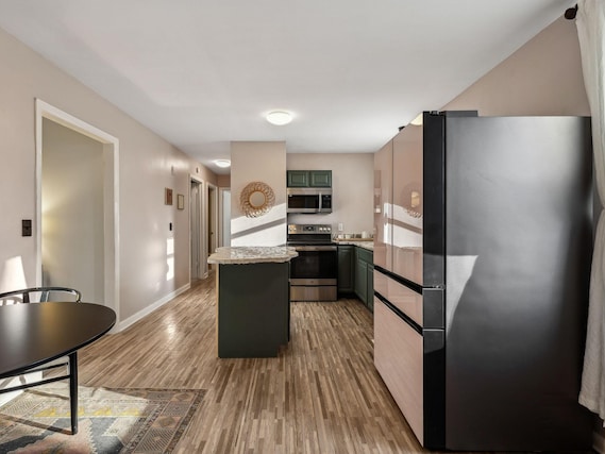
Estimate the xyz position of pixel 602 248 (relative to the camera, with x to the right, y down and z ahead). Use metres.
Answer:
(1.41, 0.10, 1.66)

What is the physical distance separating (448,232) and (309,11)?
1497 mm

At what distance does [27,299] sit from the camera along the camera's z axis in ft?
6.92

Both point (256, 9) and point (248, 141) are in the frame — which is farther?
point (248, 141)

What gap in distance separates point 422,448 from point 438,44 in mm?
2540

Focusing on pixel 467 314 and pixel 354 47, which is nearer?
pixel 467 314

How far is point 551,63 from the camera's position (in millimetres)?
2196

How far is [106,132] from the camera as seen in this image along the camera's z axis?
3.36 meters

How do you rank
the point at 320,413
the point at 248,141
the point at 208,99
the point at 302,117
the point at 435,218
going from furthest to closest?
the point at 248,141 → the point at 302,117 → the point at 208,99 → the point at 320,413 → the point at 435,218

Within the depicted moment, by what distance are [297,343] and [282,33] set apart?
8.81 ft

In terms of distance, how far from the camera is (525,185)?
178cm

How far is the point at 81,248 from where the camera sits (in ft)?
11.8

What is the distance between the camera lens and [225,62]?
102 inches

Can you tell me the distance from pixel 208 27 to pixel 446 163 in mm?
1675

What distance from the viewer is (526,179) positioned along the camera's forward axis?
178 cm

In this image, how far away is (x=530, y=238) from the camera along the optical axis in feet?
5.87

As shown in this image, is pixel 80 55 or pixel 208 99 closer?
pixel 80 55

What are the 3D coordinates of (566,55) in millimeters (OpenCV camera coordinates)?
(1563, -1018, 2073)

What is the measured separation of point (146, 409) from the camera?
2102mm

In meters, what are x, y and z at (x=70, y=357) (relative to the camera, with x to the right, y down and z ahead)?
(-1.33, 0.75, 1.87)

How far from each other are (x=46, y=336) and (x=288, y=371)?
1942 mm

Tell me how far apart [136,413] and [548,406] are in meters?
2.33

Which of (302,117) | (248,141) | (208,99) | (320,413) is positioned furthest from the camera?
(248,141)
